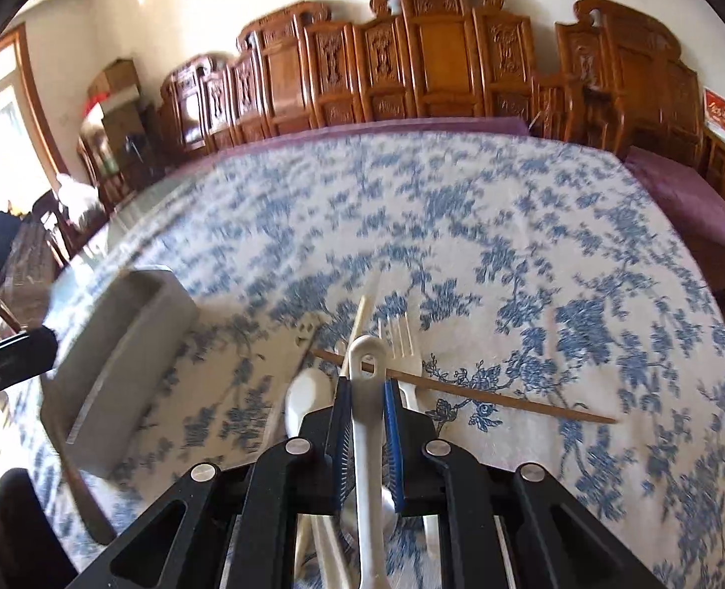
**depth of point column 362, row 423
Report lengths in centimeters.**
11.3 centimeters

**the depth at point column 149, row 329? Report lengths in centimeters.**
21.5 centimeters

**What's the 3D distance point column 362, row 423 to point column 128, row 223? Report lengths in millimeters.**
846 millimeters

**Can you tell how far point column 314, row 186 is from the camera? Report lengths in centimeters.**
43.5 centimeters

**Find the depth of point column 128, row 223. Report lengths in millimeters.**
628 millimeters

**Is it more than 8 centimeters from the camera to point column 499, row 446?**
yep

